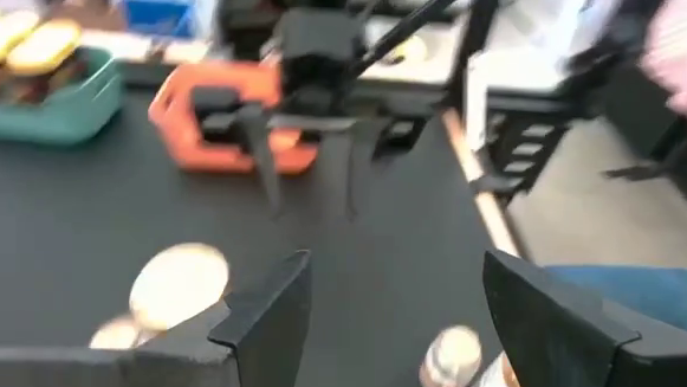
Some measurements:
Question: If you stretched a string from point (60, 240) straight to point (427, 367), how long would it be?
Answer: approximately 392mm

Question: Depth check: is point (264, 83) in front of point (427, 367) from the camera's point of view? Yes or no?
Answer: no

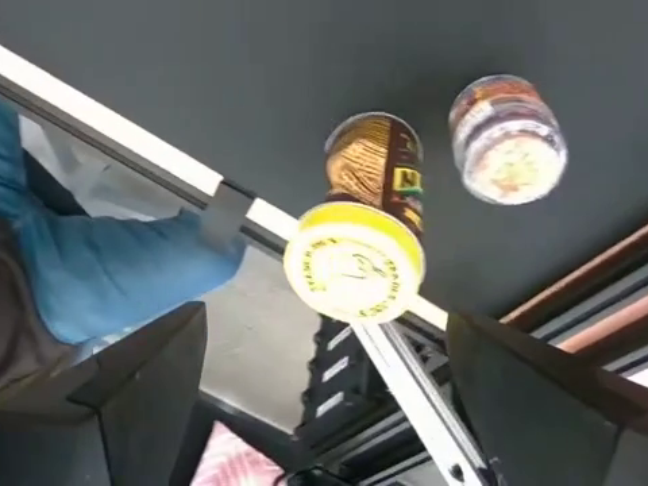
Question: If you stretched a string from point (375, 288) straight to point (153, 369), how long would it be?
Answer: approximately 99mm

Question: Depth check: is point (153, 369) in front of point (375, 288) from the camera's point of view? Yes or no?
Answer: yes

